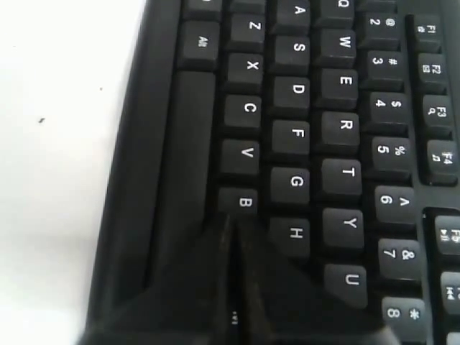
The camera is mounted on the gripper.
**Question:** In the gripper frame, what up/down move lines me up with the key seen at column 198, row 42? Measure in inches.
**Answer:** up 2.6 in

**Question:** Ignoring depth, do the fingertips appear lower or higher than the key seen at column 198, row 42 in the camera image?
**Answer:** lower

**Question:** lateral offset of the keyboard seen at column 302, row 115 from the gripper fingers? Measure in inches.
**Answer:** right 1.1 in

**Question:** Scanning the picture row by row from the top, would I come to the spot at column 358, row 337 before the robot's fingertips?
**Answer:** no

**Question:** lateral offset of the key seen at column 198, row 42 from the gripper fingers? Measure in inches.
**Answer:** left 0.5 in

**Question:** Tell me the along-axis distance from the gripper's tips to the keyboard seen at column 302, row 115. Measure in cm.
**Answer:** 3.6 cm

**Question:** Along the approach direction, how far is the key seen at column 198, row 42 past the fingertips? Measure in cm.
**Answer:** 5.4 cm

